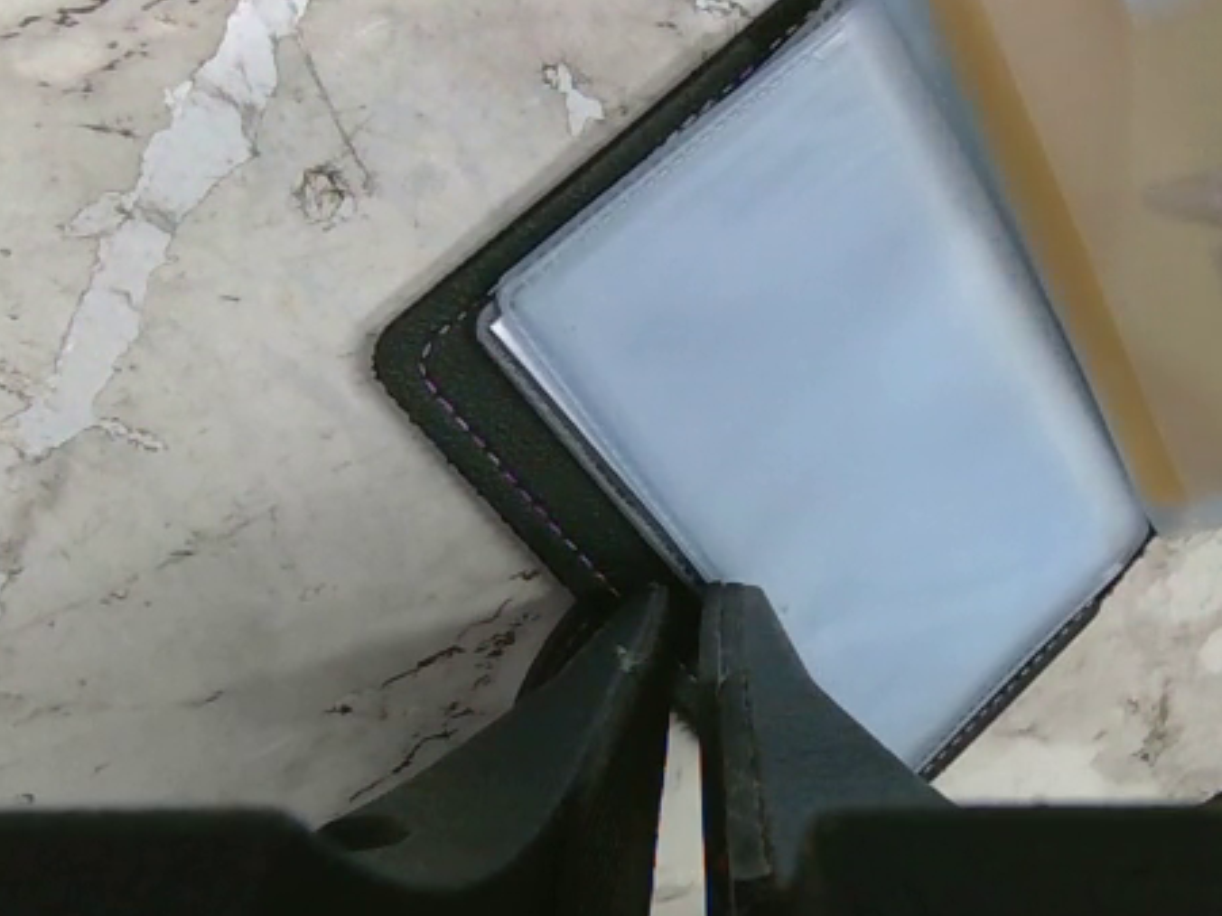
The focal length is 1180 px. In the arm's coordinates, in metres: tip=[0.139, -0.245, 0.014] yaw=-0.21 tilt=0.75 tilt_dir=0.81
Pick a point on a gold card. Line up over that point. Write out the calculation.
Gold card: pixel (1209, 39)
Spot straight below the gripper: (665, 590)
Error right in the picture ≈ 0.063 m
Error up in the picture ≈ 0.071 m
Picture right, in the arm's axes = (cos(yaw), sin(yaw)) = (cos(-0.21), sin(-0.21)) = (0.978, -0.208)
Picture up, in the arm's axes = (-sin(yaw), cos(yaw)) = (0.208, 0.978)
Move = error right × picture right + error up × picture up = 0.063 × (0.978, -0.208) + 0.071 × (0.208, 0.978) = (0.076, 0.056) m
Target = tip + move = (0.139, -0.245) + (0.076, 0.056) = (0.215, -0.189) m
Length of the move = √(0.076² + 0.056²) = 0.094 m
Already lined up (within 0.02 m)? 0.094 ≥ 0.02, so no
